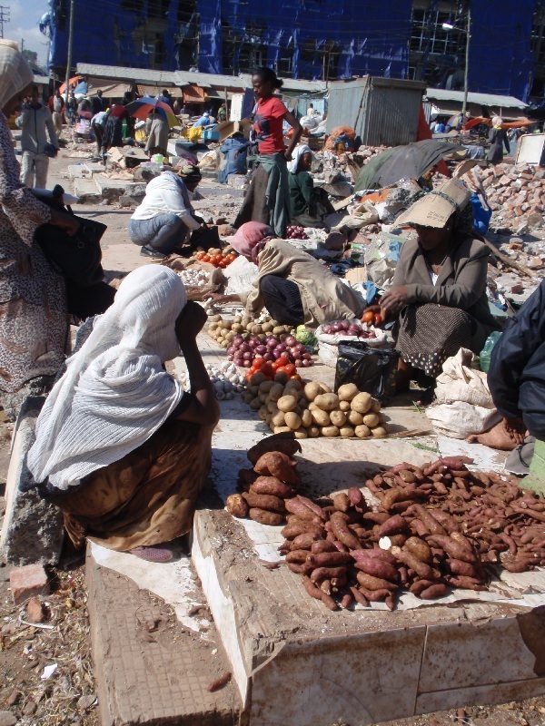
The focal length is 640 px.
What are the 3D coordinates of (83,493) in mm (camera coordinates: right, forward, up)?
(-802, 2705, -552)

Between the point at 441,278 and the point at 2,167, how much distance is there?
287cm

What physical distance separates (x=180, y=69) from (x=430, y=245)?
44568 millimetres

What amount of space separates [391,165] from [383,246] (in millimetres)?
6048

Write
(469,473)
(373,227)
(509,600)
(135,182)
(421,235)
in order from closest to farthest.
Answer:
(509,600)
(469,473)
(421,235)
(373,227)
(135,182)

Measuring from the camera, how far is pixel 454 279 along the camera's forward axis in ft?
14.7

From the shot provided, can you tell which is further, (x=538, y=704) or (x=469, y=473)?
(x=469, y=473)

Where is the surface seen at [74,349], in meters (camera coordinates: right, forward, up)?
(-0.91, 2.95, 0.06)

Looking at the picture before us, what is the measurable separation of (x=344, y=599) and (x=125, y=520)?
1094 millimetres

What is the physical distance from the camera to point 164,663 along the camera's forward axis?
2295 mm

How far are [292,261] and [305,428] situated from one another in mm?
2495

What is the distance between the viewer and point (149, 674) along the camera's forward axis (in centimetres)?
223

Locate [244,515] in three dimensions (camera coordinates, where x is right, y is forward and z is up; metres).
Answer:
(-0.12, 2.78, -0.67)

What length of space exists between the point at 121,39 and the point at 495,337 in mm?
44439

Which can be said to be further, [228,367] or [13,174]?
[228,367]

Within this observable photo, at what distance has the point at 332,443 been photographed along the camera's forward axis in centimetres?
371

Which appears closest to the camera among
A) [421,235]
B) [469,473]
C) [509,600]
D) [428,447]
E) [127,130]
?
[509,600]

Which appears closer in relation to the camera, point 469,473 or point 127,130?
point 469,473

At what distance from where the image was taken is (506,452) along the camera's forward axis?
3682mm

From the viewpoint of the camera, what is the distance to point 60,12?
40.2 m

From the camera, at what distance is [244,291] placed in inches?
268

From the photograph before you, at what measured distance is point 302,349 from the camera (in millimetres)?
5207

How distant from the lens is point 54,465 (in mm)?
2604
